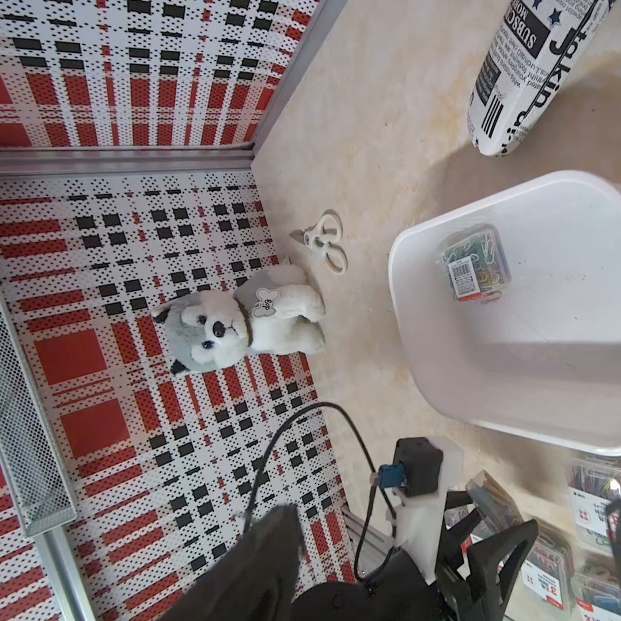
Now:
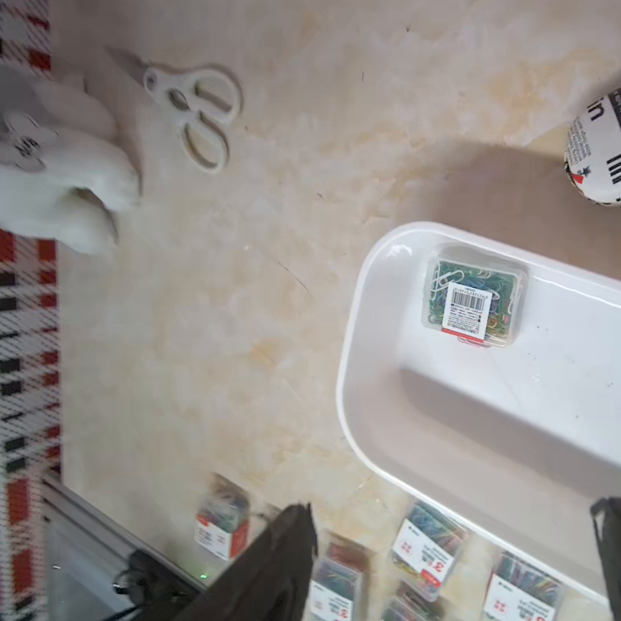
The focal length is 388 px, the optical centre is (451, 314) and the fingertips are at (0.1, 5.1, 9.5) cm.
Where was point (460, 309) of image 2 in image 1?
[459, 279]
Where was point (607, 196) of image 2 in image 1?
[496, 147]
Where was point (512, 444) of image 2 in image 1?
[547, 366]
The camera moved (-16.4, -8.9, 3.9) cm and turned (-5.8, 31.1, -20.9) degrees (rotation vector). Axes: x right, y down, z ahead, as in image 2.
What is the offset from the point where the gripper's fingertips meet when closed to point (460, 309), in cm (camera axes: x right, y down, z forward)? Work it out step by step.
Match in image 1: (459, 279)
Lens distortion: small
Corrected for the turn = (459, 279) rotated by (5.8, -31.1, 20.9) degrees = (255, 194)
Parallax in x = 255 − 460 = -205 px
Pixels from centre = 255 − 451 = -196 px
Depth = (focal length × move right − pixels from centre × move ahead) / parallax = (388 × (-16.4) − (-196) × 3.9) / (-205) = (-6363.2 − (-764.4)) / (-205) = -5598.8 / (-205) = 27.3 cm
Right of the camera = (x − centre x) × depth / focal length = (460 − 451) × 27.3 / 388 = 0.6 cm
Down from the camera = (y − centre y) × depth / focal length = (309 − 314) × 27.3 / 388 = -0.4 cm
Offset = (right, down, depth) − fingertips = (0.6, -0.4, 27.3) − (0.1, 5.1, 9.5) = (0.5, -5.5, 17.8) cm
Would closing now pinch that exact spot? no
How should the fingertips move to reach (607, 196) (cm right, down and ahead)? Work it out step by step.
Match in image 1: (496, 147)
Lens distortion: small
Corrected for the turn = (496, 147) rotated by (5.8, -31.1, 20.9) degrees = (350, 79)
Parallax in x = 350 − 607 = -257 px
Pixels from centre = 350 − 451 = -101 px
Depth = (focal length × move right − pixels from centre × move ahead) / parallax = (388 × (-16.4) − (-101) × 3.9) / (-257) = (-6363.2 − (-393.9)) / (-257) = -5969.3 / (-257) = 23.2 cm
Right of the camera ≈ 9.3 cm
Down from the camera ≈ -6.6 cm
Offset = (right, down, depth) − fingertips = (9.3, -6.6, 23.2) − (0.1, 5.1, 9.5) = (9.2, -11.7, 13.7) cm
Would closing now pinch that exact spot? no
